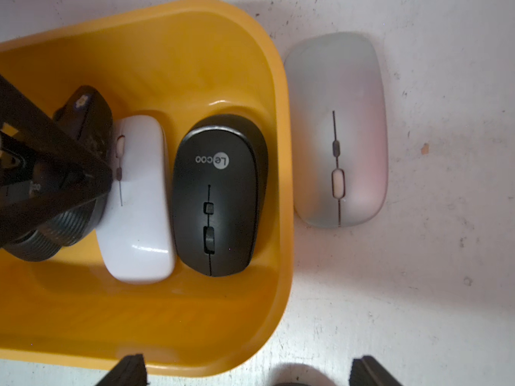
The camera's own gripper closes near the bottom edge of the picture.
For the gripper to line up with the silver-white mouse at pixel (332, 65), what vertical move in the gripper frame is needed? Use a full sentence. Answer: In the gripper frame, the vertical correction needed to align with the silver-white mouse at pixel (332, 65) is 0.100 m up.
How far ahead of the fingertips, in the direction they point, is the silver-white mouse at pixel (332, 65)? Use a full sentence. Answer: Along where the gripper points, the separation between its tips and the silver-white mouse at pixel (332, 65) is 0.119 m.
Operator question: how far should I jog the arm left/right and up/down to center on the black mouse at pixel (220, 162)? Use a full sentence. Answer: Pointing the fingers straight at the black mouse at pixel (220, 162) calls for a shift of 0.021 m left and 0.051 m up.
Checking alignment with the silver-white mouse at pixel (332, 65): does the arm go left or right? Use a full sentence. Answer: The silver-white mouse at pixel (332, 65) lies to the gripper's right.
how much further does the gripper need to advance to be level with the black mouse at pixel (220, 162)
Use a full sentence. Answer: Depth-wise, along the approach, the black mouse at pixel (220, 162) lies in front of the fingers by 0.090 m.
